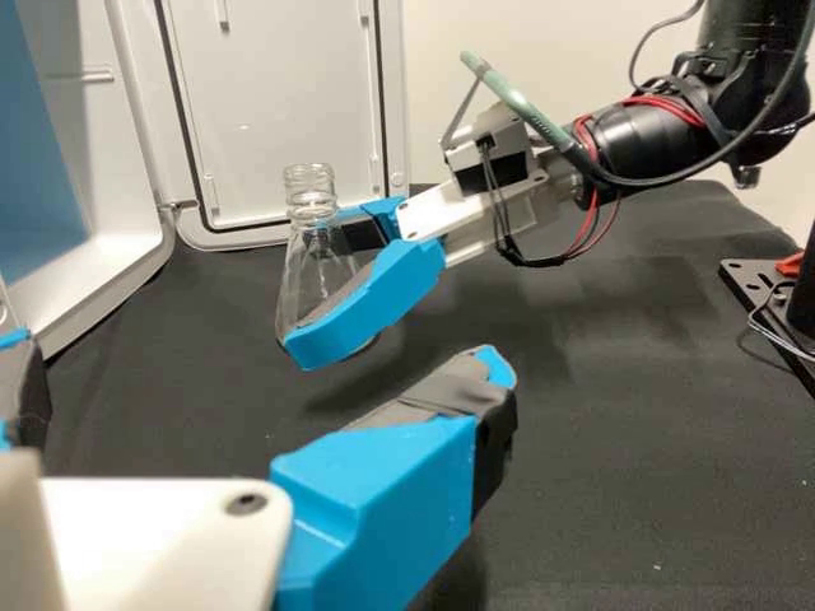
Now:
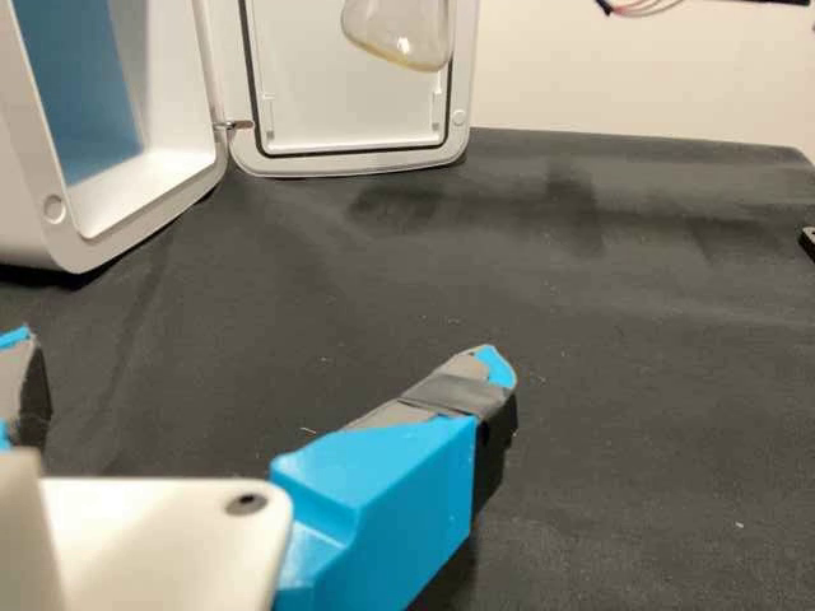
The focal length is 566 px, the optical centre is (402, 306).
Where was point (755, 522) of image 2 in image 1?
[676, 560]
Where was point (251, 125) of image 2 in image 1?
[195, 204]
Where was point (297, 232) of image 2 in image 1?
[244, 305]
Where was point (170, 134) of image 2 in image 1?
[115, 220]
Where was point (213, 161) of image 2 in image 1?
[160, 241]
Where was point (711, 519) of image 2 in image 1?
[635, 562]
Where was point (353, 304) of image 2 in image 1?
[298, 375]
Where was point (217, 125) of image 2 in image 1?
[161, 207]
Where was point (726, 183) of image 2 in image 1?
[651, 221]
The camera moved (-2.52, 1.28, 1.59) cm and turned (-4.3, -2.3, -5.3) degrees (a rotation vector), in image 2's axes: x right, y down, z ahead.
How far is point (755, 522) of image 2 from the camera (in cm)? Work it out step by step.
Same point in image 1: (676, 560)
Lens distortion: small
Without the rotation = (676, 560) rotated by (4.3, 2.3, 5.3) degrees = (673, 540)
Parallax in x = 673 − 755 = -82 px
Pixels from centre = 673 − 402 = 271 px
Depth = (focal length × move right − pixels from centre × move ahead) ÷ parallax = (566 × (-2.52) − 271 × 1.59) ÷ (-82) = (-1426.32 − 430.89) ÷ (-82) = -1857.21 ÷ (-82) = 22.6 cm
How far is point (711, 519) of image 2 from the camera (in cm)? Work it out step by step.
Same point in image 1: (635, 562)
Lens distortion: small
Without the rotation = (635, 562) rotated by (4.3, 2.3, 5.3) degrees = (632, 537)
Parallax in x = 632 − 711 = -79 px
Pixels from centre = 632 − 402 = 230 px
Depth = (focal length × move right − pixels from centre × move ahead) ÷ parallax = (566 × (-2.52) − 230 × 1.59) ÷ (-79) = (-1426.32 − 365.7) ÷ (-79) = -1792.02 ÷ (-79) = 22.7 cm
